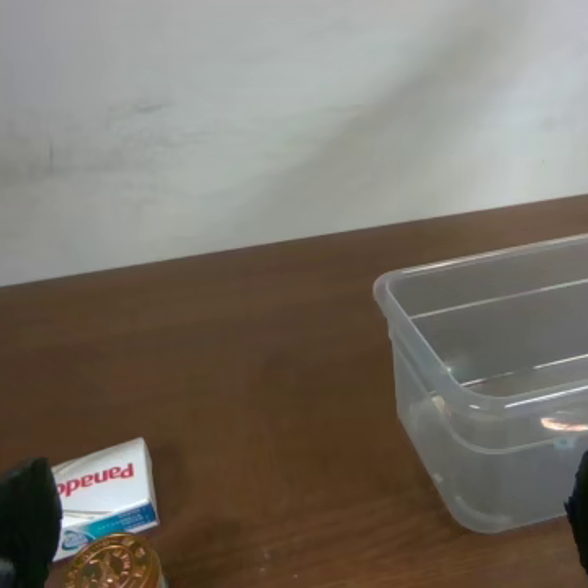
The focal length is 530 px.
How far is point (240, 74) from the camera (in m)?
0.541
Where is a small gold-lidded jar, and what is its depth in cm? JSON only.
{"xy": [116, 562], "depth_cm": 22.1}
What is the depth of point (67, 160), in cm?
54.6
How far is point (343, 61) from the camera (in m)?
0.555
